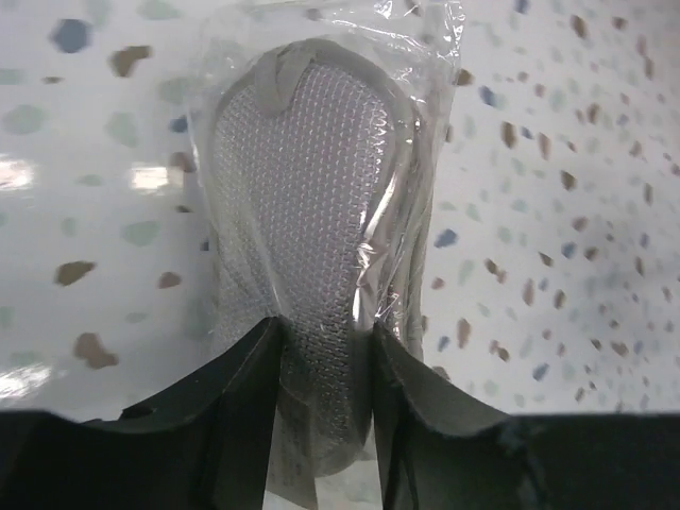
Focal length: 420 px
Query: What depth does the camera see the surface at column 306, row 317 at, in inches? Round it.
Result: 5 in
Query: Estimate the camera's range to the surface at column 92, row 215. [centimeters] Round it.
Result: 18 cm
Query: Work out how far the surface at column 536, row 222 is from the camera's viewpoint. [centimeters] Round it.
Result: 32 cm
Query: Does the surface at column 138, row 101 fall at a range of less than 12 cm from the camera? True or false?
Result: false
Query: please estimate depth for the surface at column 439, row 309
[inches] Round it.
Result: 11 in
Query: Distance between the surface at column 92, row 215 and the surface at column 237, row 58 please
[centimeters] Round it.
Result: 10 cm
